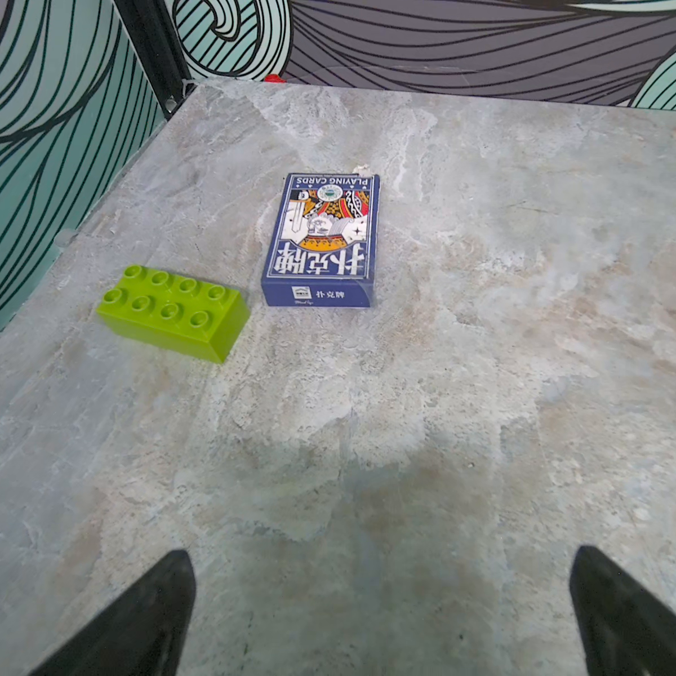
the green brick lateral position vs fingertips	9.9 cm to the left
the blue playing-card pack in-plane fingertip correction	3.3 cm to the left, 3.5 cm up
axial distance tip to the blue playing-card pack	15.2 cm
